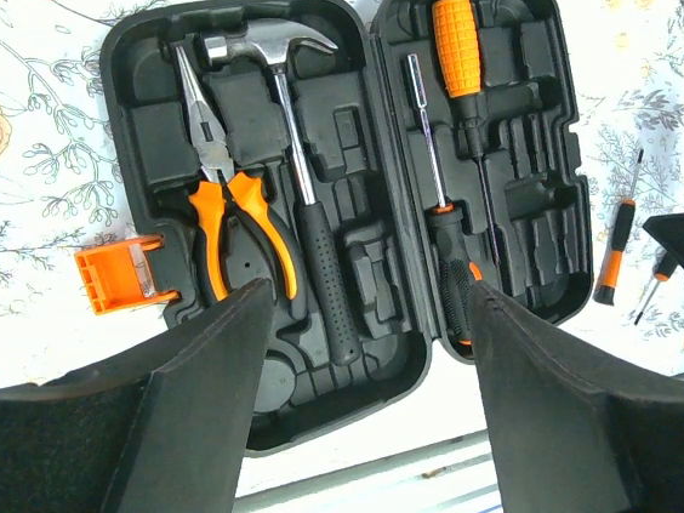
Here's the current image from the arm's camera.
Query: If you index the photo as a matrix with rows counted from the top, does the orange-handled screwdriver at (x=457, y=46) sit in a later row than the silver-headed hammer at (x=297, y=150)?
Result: no
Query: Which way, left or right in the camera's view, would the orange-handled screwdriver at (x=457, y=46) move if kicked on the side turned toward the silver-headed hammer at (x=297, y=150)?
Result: right
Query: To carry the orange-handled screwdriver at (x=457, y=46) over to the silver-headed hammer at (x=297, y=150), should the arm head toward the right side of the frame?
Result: no
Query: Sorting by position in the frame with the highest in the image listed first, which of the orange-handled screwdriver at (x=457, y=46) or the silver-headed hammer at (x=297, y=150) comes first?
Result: the orange-handled screwdriver
